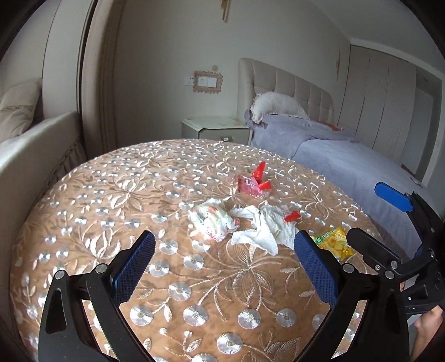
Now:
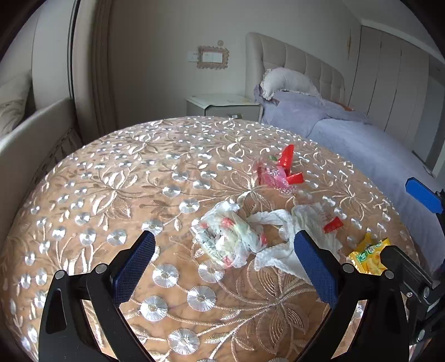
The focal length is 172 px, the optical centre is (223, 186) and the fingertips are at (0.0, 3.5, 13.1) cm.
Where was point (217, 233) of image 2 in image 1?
[205, 215]
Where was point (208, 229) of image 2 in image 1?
[199, 213]
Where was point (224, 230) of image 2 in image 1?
[210, 214]
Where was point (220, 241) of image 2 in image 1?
[207, 220]
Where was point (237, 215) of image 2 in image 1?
[219, 206]
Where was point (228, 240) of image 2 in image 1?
[212, 220]
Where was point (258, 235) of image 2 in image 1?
[232, 218]
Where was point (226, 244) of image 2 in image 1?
[211, 222]
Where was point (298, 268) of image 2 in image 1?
[264, 244]
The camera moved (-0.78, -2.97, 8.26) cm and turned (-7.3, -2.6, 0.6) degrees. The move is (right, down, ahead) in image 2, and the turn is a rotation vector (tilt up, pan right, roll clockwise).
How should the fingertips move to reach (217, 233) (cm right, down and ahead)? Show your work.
In image 1: (205, 215)
Lens distortion: small
Corrected for the turn = (205, 215) rotated by (7.3, 2.6, -0.6) degrees = (213, 193)
Disparity in y = 193 - 233 = -40 px
Pixels from centre = 193 - 186 = 7 px
Depth = (focal length * move down - pixels from centre * move ahead) / disparity = (172 * (-2.97) - 7 * 8.26) / (-40) = (-510.84 - 57.82) / (-40) = -568.66 / (-40) = 14.2 cm
Right of the camera = (x - centre x) * depth / focal length = (217 - 223) * 14.2 / 172 = -0.5 cm
Down from the camera = (y - centre y) * depth / focal length = (233 - 186) * 14.2 / 172 = 3.9 cm
Offset = (right, down, depth) - fingertips = (-0.5, 3.9, 14.2) - (0.0, 3.5, 13.1) = (-0.5, 0.4, 1.1) cm
Would the fingertips close on that exact spot? maybe
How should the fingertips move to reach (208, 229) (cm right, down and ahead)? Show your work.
In image 1: (199, 213)
Lens distortion: small
Corrected for the turn = (199, 213) rotated by (7.3, 2.6, -0.6) degrees = (207, 191)
Disparity in y = 191 - 229 = -38 px
Pixels from centre = 191 - 186 = 5 px
Depth = (focal length * move down - pixels from centre * move ahead) / disparity = (172 * (-2.97) - 5 * 8.26) / (-38) = (-510.84 - 41.3) / (-38) = -552.14 / (-38) = 14.5 cm
Right of the camera = (x - centre x) * depth / focal length = (208 - 223) * 14.5 / 172 = -1.3 cm
Down from the camera = (y - centre y) * depth / focal length = (229 - 186) * 14.5 / 172 = 3.6 cm
Offset = (right, down, depth) - fingertips = (-1.3, 3.6, 14.5) - (0.0, 3.5, 13.1) = (-1.3, 0.1, 1.4) cm
Would the fingertips close on that exact spot? maybe
